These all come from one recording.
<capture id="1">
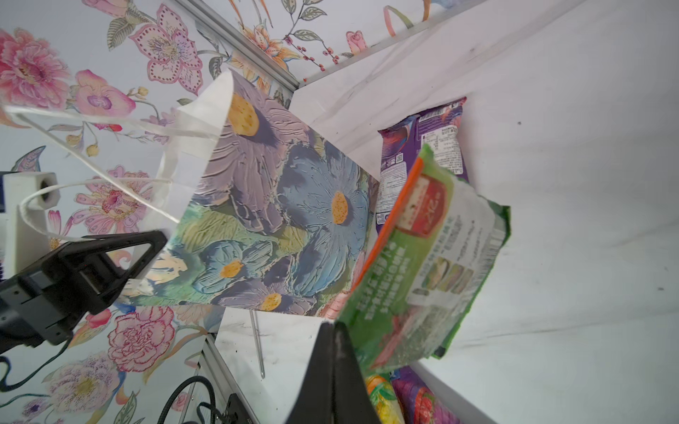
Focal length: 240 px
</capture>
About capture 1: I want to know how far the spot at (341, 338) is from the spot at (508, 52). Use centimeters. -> 38.7cm
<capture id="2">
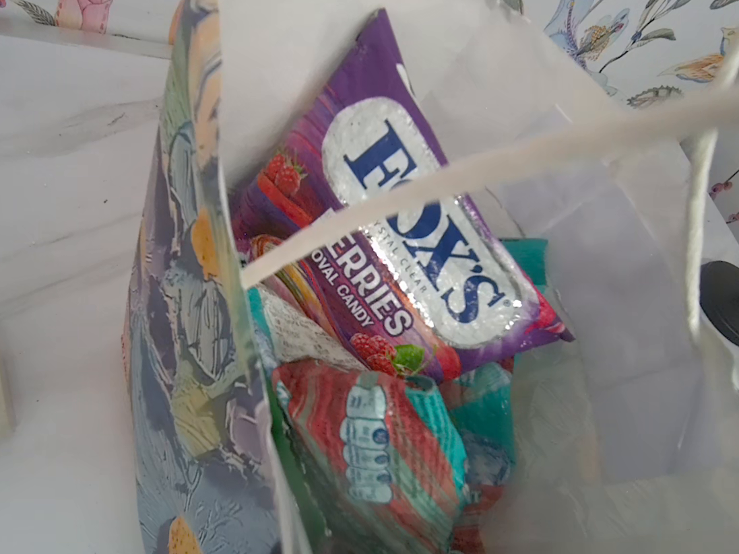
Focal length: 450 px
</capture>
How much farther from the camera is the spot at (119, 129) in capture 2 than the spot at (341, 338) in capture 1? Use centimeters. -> 30.6cm
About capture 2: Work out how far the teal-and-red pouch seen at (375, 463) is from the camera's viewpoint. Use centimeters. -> 11.8cm
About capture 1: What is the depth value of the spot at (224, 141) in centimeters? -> 16.9cm
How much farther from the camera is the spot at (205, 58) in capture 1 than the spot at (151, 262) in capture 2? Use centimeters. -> 48.9cm
